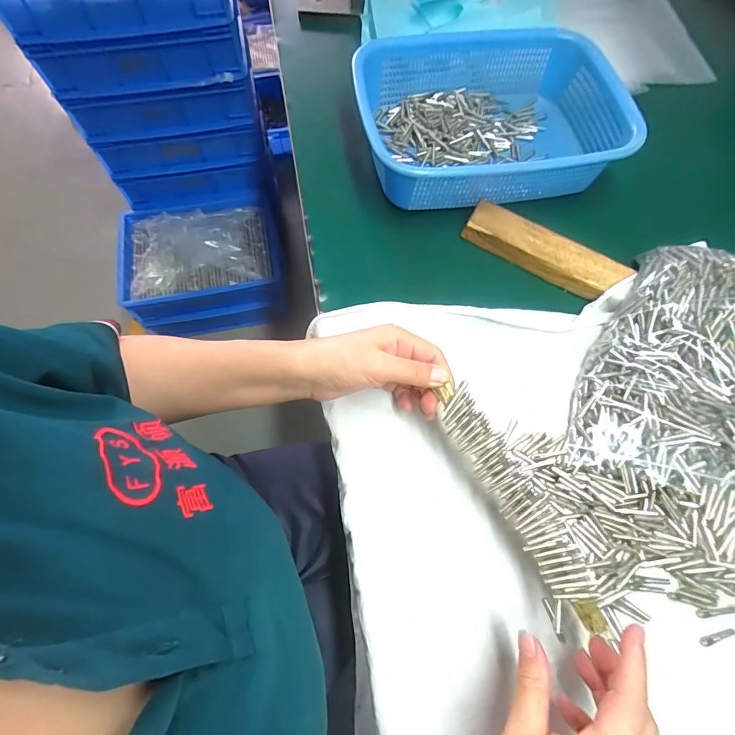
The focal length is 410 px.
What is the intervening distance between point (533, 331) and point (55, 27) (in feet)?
3.257

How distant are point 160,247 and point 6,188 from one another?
0.954m

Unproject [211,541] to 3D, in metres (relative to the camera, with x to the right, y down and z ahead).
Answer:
(-0.084, 0.093, 0.221)

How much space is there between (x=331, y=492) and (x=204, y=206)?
100.4 cm

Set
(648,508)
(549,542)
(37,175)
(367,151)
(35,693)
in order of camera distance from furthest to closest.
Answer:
(37,175) → (367,151) → (648,508) → (549,542) → (35,693)

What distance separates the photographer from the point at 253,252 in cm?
110.3

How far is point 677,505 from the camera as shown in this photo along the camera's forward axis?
0.335 m

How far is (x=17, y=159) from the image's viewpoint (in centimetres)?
151.0

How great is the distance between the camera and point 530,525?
0.290 metres

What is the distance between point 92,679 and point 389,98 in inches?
22.44

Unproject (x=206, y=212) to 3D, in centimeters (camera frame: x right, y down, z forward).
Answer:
(-44.9, -43.2, 114.6)

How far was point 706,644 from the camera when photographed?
1.011 feet

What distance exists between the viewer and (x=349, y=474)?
347mm

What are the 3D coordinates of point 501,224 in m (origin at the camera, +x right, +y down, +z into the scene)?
(0.139, -0.149, 0.426)

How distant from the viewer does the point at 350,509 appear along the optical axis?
1.110ft

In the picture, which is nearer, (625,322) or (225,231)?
(625,322)

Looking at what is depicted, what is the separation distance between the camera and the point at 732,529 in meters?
0.329

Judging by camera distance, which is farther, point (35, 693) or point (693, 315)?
point (693, 315)

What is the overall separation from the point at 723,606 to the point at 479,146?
0.497 meters

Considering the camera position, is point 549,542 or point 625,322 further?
point 625,322

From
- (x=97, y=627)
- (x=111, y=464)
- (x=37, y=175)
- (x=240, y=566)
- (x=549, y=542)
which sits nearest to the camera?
(x=97, y=627)

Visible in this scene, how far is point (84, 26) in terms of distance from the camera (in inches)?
29.55

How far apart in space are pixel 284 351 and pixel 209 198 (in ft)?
3.380
